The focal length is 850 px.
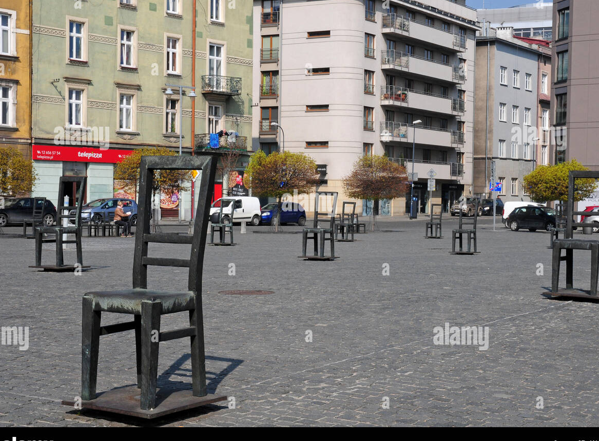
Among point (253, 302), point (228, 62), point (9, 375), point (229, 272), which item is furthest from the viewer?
point (228, 62)

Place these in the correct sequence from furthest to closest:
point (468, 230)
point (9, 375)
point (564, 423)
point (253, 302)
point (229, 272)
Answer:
point (468, 230), point (229, 272), point (253, 302), point (9, 375), point (564, 423)

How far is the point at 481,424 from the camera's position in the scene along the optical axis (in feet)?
17.4

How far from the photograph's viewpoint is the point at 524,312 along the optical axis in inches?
432

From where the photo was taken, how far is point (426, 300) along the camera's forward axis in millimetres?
12080

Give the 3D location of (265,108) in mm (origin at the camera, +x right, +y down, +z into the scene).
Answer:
(-2915, -9612, 73055)

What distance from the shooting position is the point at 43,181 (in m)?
47.4

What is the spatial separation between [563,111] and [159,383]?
197 feet

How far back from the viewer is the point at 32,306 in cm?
1103

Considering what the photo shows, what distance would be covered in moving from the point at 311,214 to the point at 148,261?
207 feet

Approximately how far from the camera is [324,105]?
228 feet

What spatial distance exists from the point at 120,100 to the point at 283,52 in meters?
22.8

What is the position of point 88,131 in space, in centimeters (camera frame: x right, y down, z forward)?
(-1233, -520, 4969)

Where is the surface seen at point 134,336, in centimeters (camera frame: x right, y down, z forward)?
(-169, 119, 866)

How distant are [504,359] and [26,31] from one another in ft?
143

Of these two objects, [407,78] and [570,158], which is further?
[407,78]

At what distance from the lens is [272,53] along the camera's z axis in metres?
72.3

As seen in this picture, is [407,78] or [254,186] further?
[407,78]

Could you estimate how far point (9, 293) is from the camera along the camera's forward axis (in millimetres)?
12520

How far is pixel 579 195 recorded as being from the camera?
52.9m

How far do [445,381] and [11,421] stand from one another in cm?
323

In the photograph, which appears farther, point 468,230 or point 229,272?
point 468,230

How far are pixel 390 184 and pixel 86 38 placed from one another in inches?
770
